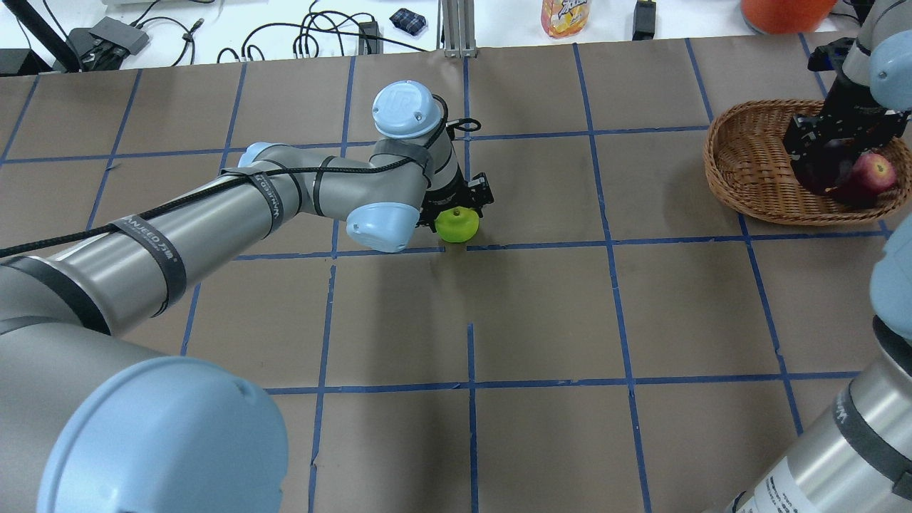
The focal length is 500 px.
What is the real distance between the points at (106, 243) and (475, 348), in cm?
54.8
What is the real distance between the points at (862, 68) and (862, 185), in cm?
27.5
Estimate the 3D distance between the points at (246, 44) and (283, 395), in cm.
85.0
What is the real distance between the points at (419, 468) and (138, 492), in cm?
57.9
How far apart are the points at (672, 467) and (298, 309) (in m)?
0.640
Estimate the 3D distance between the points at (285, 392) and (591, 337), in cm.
50.0
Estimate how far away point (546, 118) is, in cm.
99.1
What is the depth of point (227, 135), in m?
1.022
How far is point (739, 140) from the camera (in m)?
0.919
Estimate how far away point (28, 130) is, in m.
1.054
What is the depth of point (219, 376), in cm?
26.5
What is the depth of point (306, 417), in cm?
77.9
